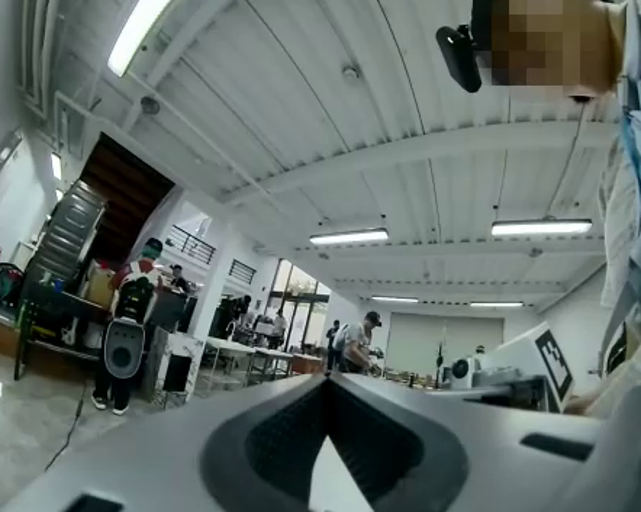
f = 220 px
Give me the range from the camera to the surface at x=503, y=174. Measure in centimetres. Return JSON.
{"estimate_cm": 178.4}
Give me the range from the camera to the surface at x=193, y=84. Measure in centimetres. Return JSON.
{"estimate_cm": 165.1}
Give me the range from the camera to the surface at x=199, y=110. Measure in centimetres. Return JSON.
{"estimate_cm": 194.0}
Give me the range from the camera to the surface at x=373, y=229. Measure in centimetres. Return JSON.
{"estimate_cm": 281.1}
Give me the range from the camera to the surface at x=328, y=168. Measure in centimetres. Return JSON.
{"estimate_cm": 221.5}
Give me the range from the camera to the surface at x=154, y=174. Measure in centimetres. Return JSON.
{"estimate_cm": 278.5}
